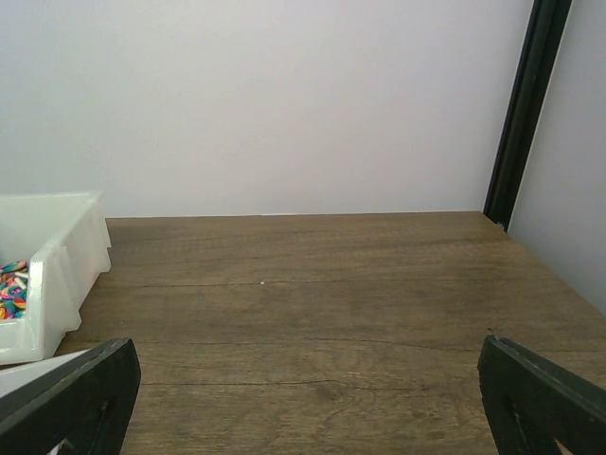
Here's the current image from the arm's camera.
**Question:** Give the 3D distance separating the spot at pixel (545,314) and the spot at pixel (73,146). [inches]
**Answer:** 23.0

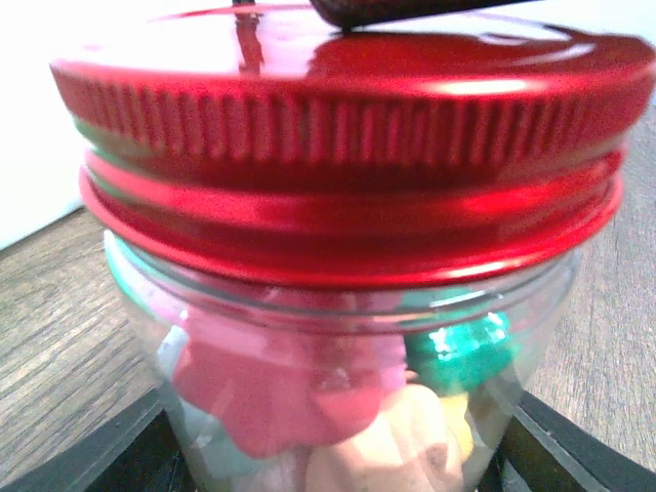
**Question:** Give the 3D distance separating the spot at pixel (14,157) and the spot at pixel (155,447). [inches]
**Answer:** 7.5

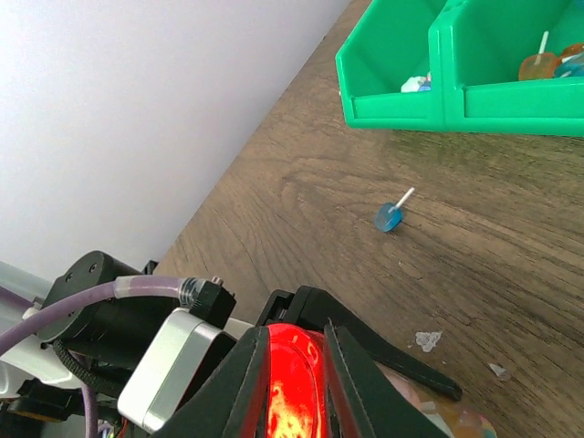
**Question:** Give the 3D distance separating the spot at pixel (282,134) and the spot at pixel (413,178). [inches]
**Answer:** 11.2

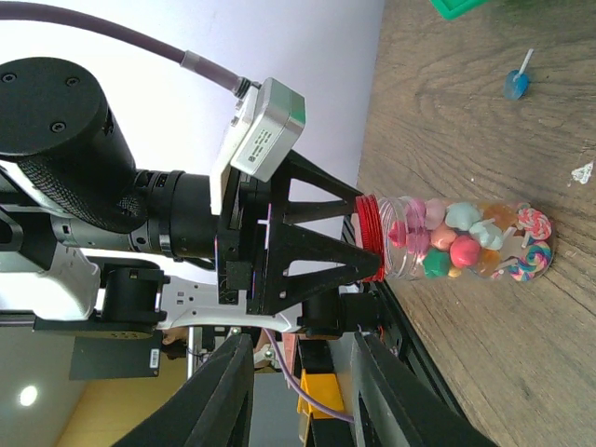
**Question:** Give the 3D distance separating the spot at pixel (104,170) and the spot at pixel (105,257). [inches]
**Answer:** 12.4

